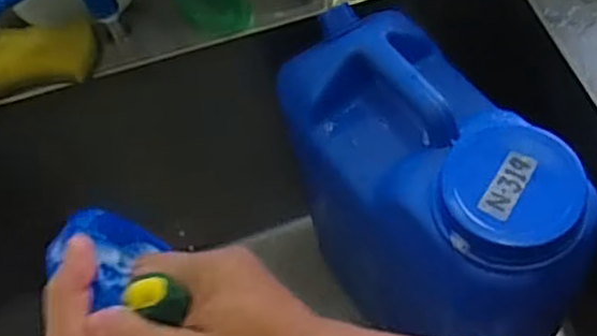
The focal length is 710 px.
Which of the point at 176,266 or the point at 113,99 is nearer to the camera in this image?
the point at 176,266

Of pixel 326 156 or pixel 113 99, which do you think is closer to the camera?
pixel 326 156

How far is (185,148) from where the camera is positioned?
2.998 feet

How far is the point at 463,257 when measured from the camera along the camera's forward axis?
0.53 meters

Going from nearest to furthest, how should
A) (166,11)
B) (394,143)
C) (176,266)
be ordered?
(176,266), (394,143), (166,11)

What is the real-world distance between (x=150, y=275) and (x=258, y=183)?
552 mm

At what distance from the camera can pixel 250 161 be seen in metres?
0.94

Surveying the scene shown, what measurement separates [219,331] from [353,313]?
1.893 ft

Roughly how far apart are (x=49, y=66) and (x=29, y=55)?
0.88 inches

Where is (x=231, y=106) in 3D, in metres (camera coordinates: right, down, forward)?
(-0.080, -0.078, 0.908)

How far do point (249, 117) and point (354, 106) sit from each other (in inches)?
11.30

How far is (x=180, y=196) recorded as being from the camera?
93.2 cm

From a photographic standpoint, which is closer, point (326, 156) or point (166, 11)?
point (326, 156)

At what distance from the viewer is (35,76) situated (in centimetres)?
70.8

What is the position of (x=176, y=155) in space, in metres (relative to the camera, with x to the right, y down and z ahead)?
(-0.146, -0.018, 0.913)

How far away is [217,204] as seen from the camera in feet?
3.12

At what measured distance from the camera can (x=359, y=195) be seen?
24.66 inches

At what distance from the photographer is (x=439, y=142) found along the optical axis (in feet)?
1.96

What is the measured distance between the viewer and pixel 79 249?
403 mm

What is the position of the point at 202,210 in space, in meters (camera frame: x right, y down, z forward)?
(-0.119, 0.054, 0.947)

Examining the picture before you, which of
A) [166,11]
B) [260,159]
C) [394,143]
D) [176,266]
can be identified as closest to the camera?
[176,266]

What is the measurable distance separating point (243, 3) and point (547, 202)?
1.240 ft

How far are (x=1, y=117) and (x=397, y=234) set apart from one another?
40.1cm
